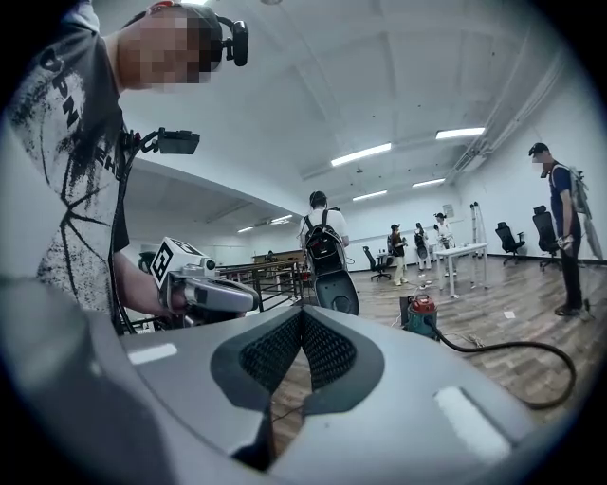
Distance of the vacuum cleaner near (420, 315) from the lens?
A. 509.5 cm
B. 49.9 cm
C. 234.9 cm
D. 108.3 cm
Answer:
D.
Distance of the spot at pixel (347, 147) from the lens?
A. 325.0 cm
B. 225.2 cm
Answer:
A.
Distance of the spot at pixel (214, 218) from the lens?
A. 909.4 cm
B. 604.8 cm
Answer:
B.
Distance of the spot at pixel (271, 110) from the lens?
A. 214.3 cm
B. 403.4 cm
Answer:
A.
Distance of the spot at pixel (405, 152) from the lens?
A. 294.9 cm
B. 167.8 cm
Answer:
A.
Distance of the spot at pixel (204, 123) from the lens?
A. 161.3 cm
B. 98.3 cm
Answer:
A.
